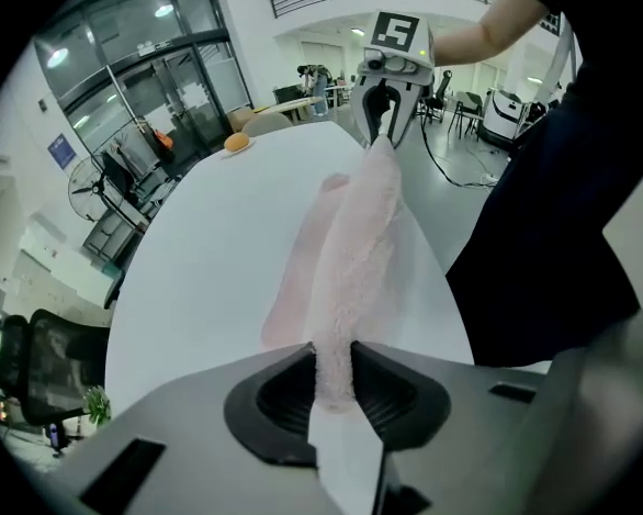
Tell me the distance between the camera and the surface at x=444, y=242. (in mm)
1076 millimetres
Estimate the camera's range to the surface at x=437, y=223. (in mm)
1174 millimetres
Identify whichever of the surface at x=263, y=239 and the surface at x=441, y=247 lies farther from the camera.
The surface at x=441, y=247
